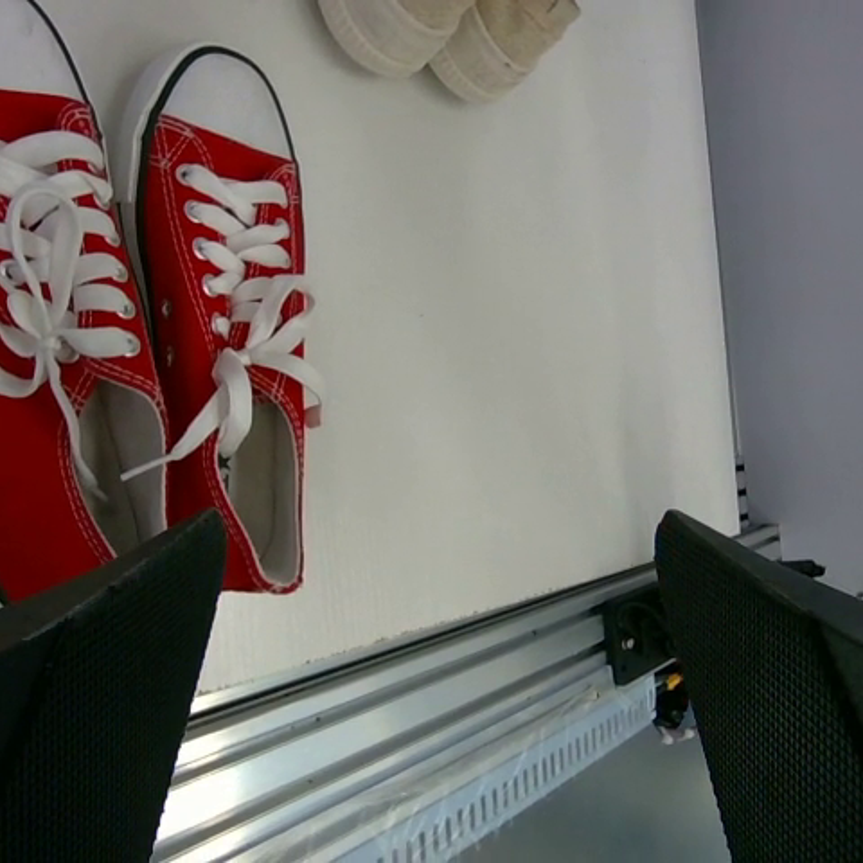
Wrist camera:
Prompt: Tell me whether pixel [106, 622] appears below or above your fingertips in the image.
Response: Below

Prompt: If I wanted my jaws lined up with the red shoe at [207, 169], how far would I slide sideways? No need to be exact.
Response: Left 99 mm

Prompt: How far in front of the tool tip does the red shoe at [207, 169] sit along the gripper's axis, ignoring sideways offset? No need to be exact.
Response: 194 mm

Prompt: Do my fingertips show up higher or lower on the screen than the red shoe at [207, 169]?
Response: Lower

